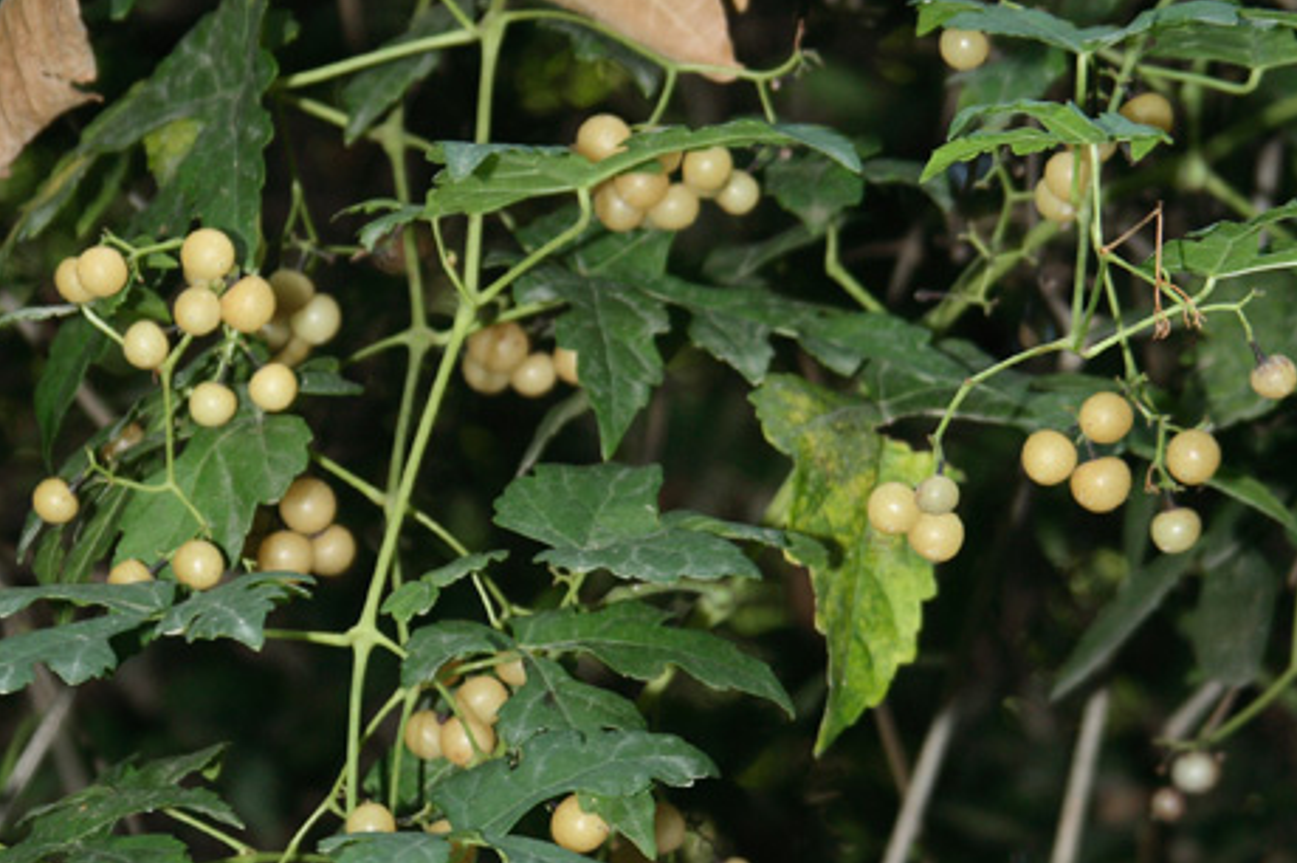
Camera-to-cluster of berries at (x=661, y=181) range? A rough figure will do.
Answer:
about 17 inches
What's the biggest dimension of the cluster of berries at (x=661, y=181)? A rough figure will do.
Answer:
about 1 inch
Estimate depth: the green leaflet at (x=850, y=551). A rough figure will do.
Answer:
about 17 inches
